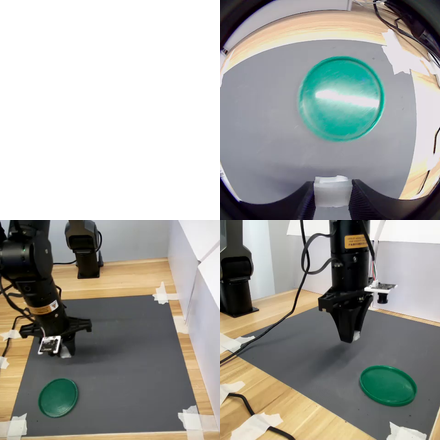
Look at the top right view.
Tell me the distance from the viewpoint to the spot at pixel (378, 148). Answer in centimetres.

It's roughly 12.3 centimetres from the lens.

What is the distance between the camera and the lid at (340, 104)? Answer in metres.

Looks like 0.128 metres.

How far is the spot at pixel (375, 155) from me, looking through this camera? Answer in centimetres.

Its depth is about 12.2 centimetres.

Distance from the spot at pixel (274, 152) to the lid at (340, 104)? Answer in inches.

Around 3.6 inches, point to point.

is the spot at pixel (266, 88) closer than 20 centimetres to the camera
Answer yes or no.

Yes

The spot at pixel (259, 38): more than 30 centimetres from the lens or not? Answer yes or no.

No

